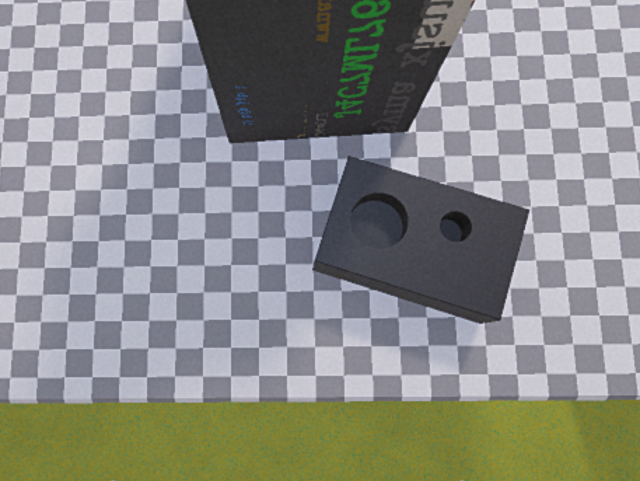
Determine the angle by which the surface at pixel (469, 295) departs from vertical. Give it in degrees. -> 90 deg
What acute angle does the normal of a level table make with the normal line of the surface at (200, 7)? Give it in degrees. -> 90 deg
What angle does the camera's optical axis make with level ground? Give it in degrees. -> 77 deg
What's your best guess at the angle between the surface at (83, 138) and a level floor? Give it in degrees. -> 0 deg
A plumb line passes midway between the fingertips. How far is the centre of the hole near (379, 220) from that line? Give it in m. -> 0.10 m
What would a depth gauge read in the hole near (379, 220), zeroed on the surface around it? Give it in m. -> 0.01 m
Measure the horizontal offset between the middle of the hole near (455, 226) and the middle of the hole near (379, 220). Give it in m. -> 0.03 m
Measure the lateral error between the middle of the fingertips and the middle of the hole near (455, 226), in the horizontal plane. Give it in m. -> 0.11 m
